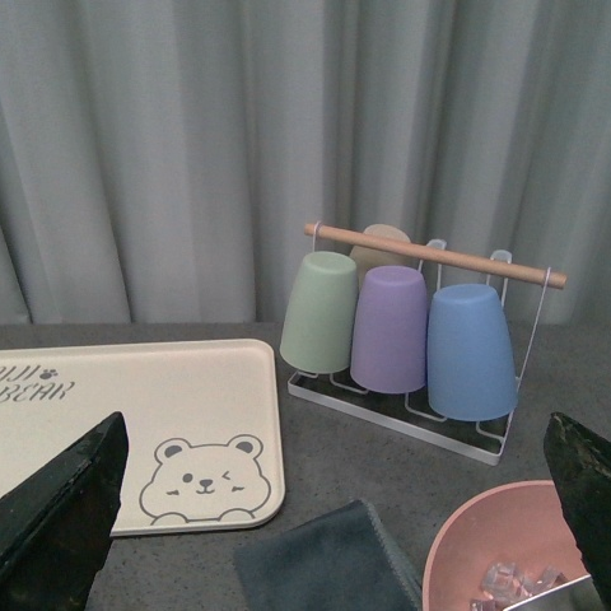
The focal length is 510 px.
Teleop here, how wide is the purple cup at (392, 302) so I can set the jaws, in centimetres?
I'd put it at 6.4 cm.
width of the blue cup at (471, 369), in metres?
I'd put it at 0.068 m.
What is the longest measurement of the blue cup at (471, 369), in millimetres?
I'd put the blue cup at (471, 369) at 116 mm.
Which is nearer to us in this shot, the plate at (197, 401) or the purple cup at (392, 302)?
Pretty sure it's the purple cup.
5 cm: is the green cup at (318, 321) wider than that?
Yes
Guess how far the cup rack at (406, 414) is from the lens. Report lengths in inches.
The camera is 20.5 in from the cup rack at (406, 414).
